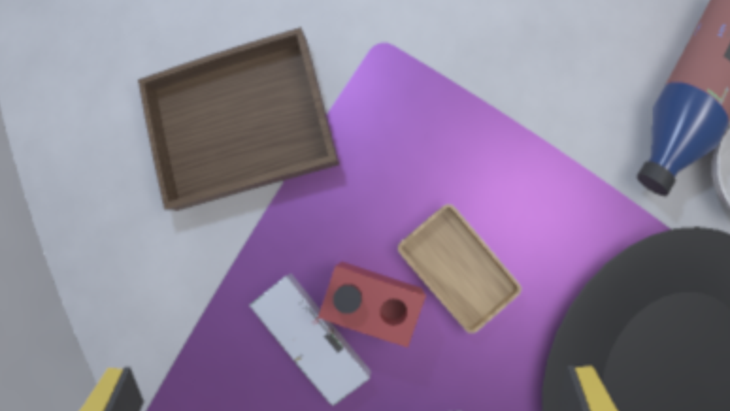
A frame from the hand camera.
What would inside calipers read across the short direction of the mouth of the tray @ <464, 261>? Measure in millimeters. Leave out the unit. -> 49
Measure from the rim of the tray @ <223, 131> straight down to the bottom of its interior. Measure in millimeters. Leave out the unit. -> 26
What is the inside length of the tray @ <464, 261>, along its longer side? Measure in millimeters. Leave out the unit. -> 84
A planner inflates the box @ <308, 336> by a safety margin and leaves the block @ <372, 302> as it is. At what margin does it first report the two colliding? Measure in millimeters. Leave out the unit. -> 5
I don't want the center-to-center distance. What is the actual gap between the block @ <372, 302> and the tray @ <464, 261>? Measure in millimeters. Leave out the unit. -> 5
